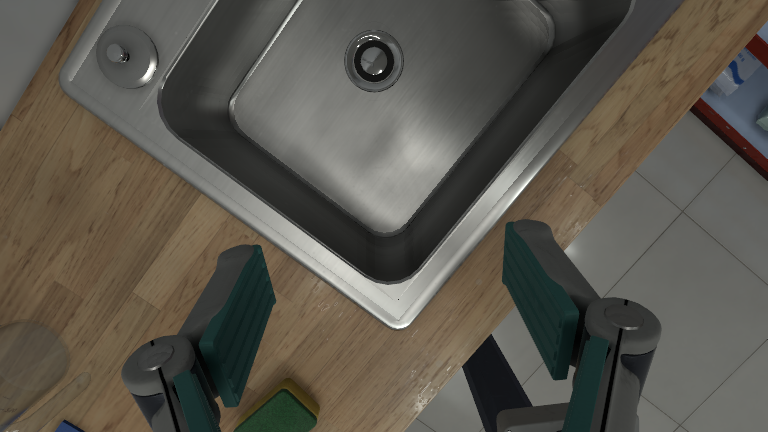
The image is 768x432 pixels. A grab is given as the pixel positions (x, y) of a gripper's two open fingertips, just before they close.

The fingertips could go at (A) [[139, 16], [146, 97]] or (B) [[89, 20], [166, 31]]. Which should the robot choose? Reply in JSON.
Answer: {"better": "A", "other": "slips"}

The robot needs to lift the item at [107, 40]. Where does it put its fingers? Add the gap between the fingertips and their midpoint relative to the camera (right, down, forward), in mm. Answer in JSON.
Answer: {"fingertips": [[121, 97], [137, 17]], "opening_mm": 90, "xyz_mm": [-287, -178, 459]}

